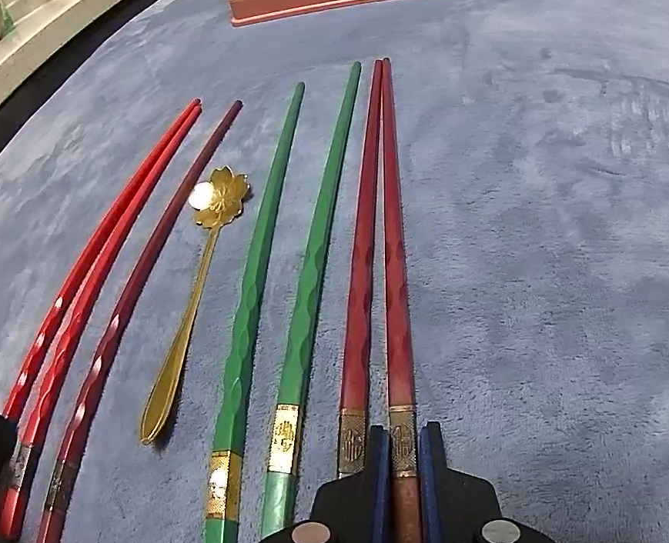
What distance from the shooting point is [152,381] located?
0.157m

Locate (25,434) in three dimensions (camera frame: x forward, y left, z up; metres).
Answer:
(0.156, 0.129, -0.060)

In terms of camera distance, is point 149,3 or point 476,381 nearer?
point 476,381

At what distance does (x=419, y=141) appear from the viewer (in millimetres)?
199

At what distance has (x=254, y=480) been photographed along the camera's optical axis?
0.410 feet

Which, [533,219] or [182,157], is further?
[182,157]

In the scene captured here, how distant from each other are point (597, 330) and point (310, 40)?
0.865 ft

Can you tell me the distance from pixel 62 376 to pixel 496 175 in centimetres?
19.2

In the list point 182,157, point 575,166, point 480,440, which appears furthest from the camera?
point 182,157

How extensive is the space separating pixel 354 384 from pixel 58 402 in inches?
4.91

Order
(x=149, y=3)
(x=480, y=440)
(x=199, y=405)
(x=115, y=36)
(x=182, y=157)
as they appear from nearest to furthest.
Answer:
(x=480, y=440) < (x=199, y=405) < (x=182, y=157) < (x=115, y=36) < (x=149, y=3)

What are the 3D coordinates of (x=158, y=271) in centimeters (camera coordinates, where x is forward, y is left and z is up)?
(19.1, 7.4, 0.1)

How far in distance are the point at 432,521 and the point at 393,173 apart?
138 mm

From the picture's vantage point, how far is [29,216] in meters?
0.262

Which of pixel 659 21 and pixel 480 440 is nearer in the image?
pixel 480 440

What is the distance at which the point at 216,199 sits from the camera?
193mm

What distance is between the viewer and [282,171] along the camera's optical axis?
0.677 feet

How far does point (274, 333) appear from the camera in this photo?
0.155 m

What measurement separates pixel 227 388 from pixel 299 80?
0.618ft

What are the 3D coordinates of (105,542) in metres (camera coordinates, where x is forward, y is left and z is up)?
(0.124, 0.079, -0.084)

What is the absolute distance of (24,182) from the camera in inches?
11.84

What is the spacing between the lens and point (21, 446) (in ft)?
0.503

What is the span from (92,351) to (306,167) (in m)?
0.118
